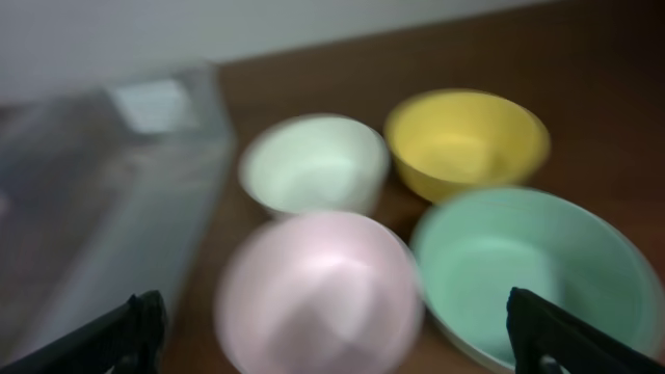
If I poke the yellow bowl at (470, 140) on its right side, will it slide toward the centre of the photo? Yes
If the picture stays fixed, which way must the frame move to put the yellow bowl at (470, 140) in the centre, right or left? Right
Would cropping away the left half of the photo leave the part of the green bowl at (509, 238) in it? Yes
